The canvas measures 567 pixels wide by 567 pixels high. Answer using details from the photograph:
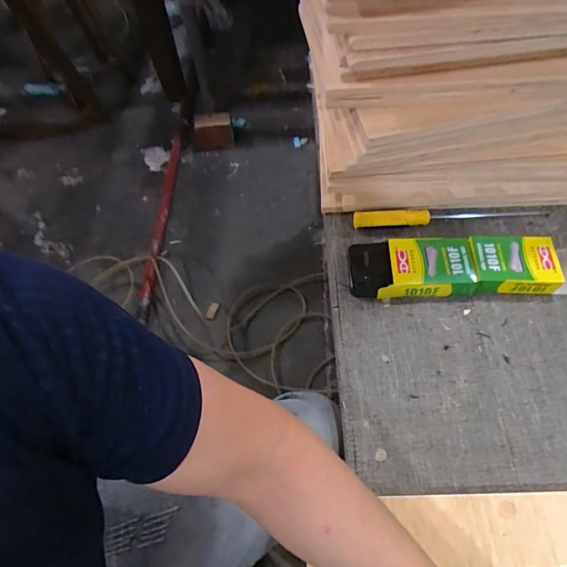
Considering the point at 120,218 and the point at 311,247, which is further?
the point at 120,218

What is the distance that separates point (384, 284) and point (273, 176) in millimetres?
982

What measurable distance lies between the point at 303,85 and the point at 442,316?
1247 mm

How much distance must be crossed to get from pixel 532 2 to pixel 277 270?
909 millimetres

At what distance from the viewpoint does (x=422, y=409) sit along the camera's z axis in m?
0.487

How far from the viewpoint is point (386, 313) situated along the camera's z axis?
1.815 ft

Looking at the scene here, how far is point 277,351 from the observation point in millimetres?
1094

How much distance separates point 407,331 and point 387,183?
0.221 m

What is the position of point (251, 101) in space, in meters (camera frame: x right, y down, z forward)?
(-0.136, -0.774, 1.720)

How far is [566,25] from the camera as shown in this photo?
1.409ft

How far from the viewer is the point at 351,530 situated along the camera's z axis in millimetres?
324

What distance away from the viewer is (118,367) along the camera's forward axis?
240 mm

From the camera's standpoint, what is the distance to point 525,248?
21.62 inches

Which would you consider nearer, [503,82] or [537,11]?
[537,11]

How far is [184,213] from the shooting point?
1.430 metres

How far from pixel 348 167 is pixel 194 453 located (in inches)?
16.09

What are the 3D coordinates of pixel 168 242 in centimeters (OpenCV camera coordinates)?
(-36.6, -13.2, 128.9)

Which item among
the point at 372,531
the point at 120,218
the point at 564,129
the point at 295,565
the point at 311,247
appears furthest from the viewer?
the point at 120,218

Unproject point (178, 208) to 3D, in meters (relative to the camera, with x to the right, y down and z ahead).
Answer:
(-0.370, -0.264, 1.428)

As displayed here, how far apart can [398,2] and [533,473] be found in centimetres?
51.4

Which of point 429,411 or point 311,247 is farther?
point 311,247

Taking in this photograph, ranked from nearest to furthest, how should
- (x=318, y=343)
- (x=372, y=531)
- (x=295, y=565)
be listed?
1. (x=372, y=531)
2. (x=295, y=565)
3. (x=318, y=343)

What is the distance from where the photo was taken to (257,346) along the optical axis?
1.103m
